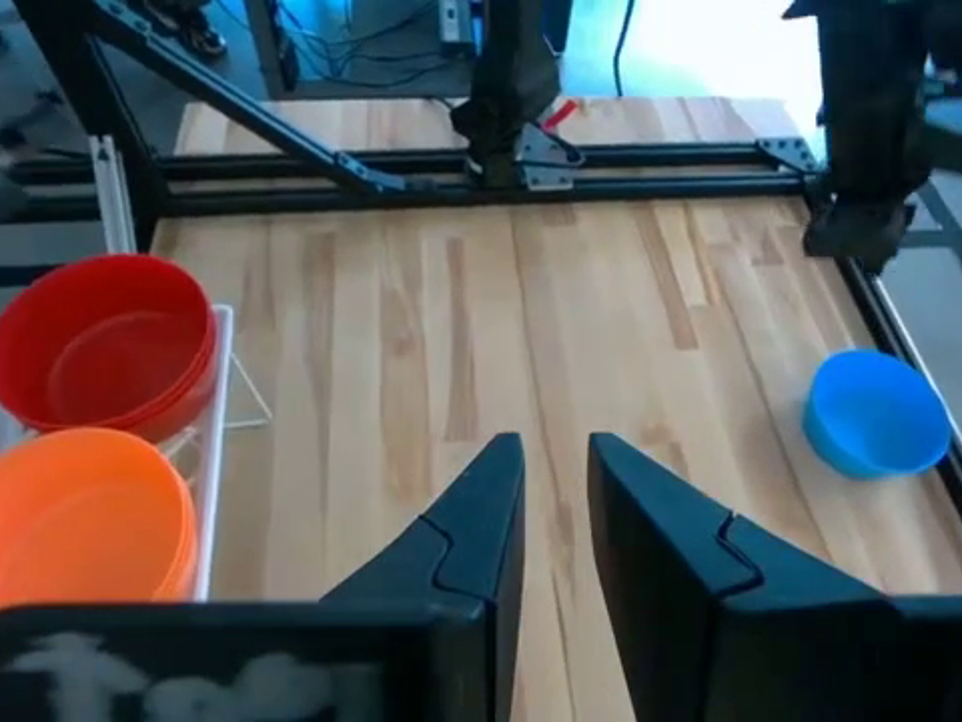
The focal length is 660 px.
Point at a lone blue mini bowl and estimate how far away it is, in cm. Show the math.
Position in the image: (876, 414)
Edge pixels: (802, 415), (946, 415)
Size in pixels = 946 − 802 = 144 px
True size ≈ 12.2 cm
Depth = focal length × true size ÷ size in pixels = 660 × 12.2 ÷ 144 = 55.9 cm
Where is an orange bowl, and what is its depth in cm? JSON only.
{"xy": [61, 530], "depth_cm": 34.1}
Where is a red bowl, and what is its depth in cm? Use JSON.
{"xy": [97, 341], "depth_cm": 41.8}
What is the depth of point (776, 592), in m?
0.061
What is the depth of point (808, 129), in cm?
81.1
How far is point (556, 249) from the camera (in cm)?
69.8
